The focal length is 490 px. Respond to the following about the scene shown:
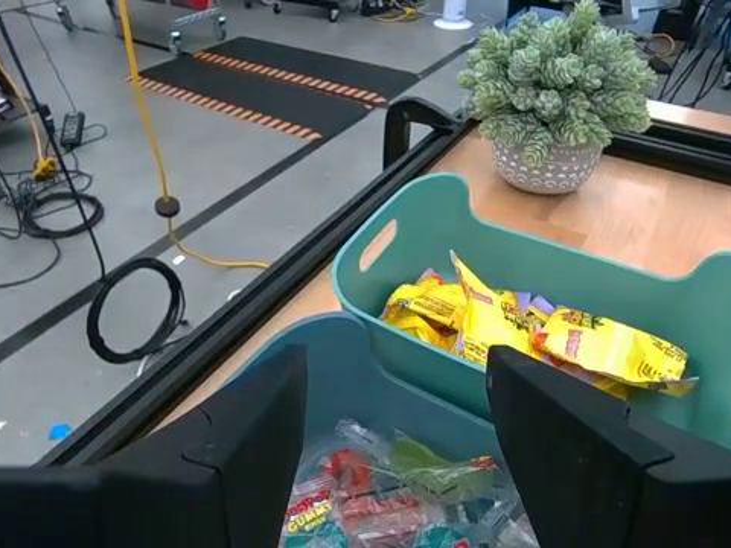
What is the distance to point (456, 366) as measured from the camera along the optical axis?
8.23 inches

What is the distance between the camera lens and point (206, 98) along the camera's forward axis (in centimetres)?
269.0

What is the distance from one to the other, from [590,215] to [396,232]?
21.1 cm

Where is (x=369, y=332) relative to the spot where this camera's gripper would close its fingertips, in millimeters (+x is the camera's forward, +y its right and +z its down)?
(115, -8, 6)

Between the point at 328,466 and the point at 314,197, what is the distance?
1.779 meters

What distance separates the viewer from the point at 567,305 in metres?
0.319

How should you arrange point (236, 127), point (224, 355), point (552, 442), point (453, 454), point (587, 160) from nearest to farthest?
point (552, 442) < point (453, 454) < point (224, 355) < point (587, 160) < point (236, 127)

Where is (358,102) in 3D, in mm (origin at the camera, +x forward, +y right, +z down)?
(2625, -38, -909)

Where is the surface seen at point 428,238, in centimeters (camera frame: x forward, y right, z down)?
(32.9, 4.2, -2.4)

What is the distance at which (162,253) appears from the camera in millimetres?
1698

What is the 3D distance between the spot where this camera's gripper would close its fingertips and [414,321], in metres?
0.170

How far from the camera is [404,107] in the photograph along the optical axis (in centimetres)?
52.5

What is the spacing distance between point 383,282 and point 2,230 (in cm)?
202.6

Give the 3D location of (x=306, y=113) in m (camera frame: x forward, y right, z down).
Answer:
(2.532, -0.301, -0.823)

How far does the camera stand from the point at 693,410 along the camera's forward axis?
259 millimetres

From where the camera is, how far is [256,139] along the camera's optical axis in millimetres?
2321

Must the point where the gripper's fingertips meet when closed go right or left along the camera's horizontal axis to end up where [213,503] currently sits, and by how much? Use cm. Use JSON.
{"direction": "left", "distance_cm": 2.6}

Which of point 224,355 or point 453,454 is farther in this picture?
point 224,355

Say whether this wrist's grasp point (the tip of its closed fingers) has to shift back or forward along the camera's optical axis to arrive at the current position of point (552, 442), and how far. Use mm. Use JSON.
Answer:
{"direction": "back", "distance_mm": 31}

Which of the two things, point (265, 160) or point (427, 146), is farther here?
point (265, 160)

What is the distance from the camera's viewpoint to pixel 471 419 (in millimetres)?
216

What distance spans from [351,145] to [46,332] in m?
1.432

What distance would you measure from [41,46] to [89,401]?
9.930ft

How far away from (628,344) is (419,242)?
136mm

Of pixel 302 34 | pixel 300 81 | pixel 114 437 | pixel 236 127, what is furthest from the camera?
pixel 302 34

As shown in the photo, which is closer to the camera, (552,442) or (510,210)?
(552,442)

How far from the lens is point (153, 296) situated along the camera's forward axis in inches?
59.01
